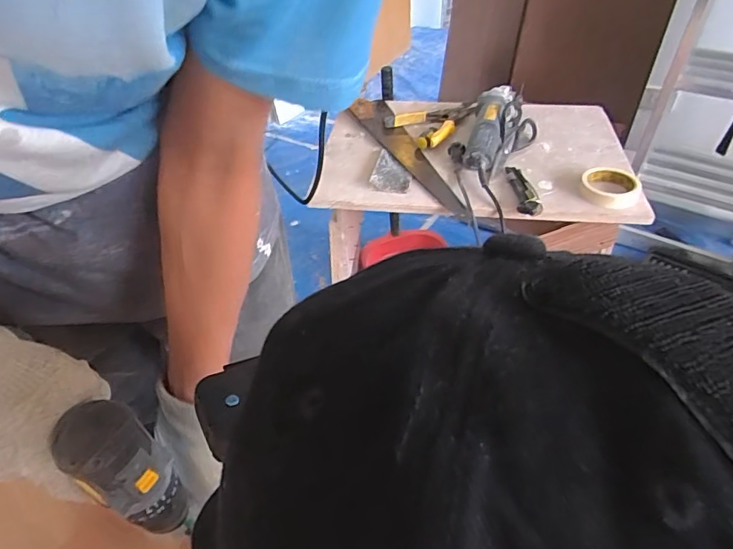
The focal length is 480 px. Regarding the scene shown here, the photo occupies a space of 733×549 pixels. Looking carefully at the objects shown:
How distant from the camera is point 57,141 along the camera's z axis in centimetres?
26.4

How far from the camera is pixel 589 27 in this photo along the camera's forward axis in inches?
57.59

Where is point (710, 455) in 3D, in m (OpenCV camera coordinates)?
(0.051, 0.027, 0.072)

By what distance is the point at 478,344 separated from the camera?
9.0 cm

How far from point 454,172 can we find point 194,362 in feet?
2.171

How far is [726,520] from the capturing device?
6.8 cm

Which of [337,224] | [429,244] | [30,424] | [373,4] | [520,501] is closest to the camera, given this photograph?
[520,501]

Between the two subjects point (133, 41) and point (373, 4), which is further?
point (373, 4)

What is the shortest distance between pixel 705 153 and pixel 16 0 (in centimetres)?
172.7

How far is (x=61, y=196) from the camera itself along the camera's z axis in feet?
1.104

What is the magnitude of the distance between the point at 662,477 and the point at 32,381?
364 mm

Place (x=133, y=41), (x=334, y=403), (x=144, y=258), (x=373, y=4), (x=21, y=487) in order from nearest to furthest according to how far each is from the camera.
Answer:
(x=334, y=403)
(x=133, y=41)
(x=373, y=4)
(x=144, y=258)
(x=21, y=487)

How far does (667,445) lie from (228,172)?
0.323 meters

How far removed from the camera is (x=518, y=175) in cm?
88.9

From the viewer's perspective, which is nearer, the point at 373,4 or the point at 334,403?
the point at 334,403

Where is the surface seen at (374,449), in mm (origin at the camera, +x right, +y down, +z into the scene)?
(1, 31, 85)

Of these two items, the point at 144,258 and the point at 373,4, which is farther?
the point at 144,258

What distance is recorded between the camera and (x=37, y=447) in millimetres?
313

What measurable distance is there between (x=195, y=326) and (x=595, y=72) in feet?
5.054

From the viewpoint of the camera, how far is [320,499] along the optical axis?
0.093 m

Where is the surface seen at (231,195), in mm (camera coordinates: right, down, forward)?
(-100, -59, 353)

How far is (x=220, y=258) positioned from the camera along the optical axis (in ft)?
1.234
